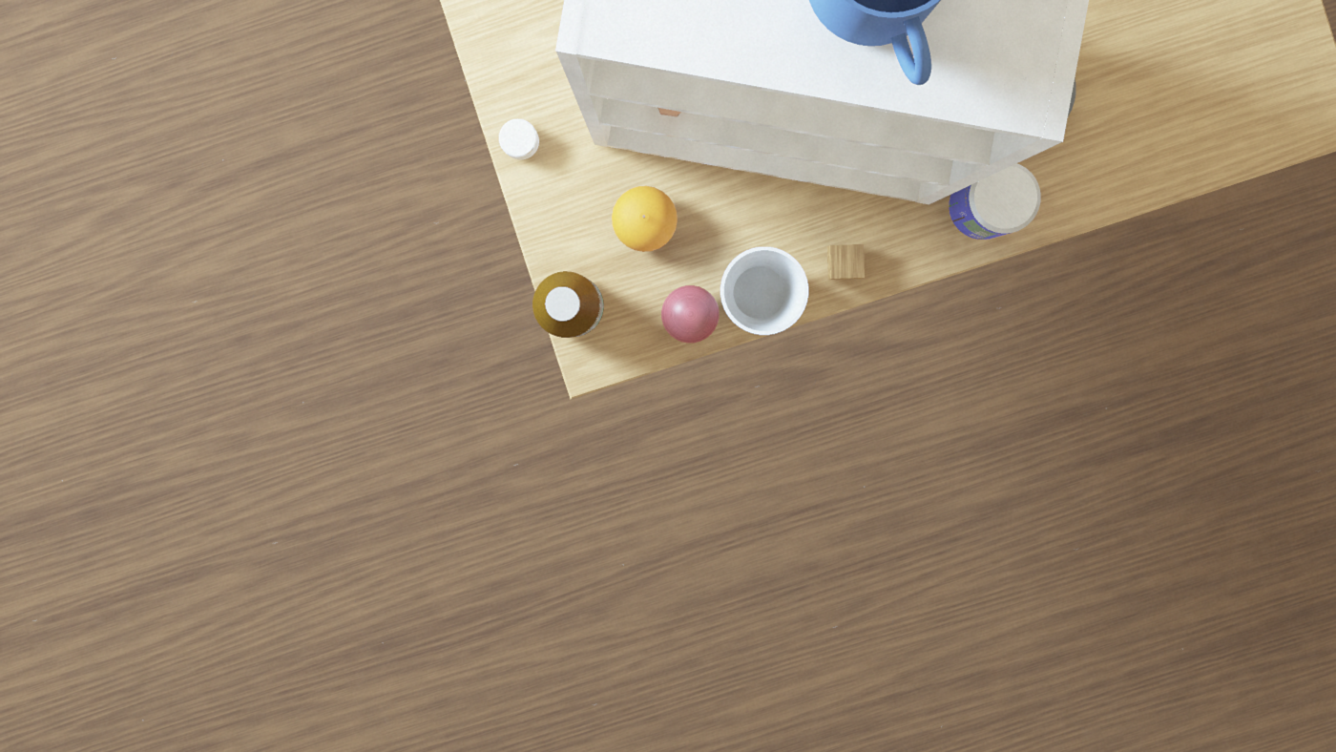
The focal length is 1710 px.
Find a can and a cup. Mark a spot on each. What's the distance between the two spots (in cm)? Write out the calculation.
Can: at (996, 203), depth ≈ 156.8 cm
Cup: at (764, 290), depth ≈ 168.8 cm
Difference across the image ≈ 21.9 cm
Depth difference = 168.8 - 156.8 = 12.0 cm
Distance = √(difference across the image² + depth difference²) = √(21.9² + 12.0²) = 25.0 cm
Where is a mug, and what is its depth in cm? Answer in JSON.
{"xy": [883, 29], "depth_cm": 104.8}
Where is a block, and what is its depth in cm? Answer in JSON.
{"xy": [845, 261], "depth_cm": 165.9}
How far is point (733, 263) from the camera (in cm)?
159.9
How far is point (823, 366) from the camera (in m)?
2.506
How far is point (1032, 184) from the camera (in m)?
1.567
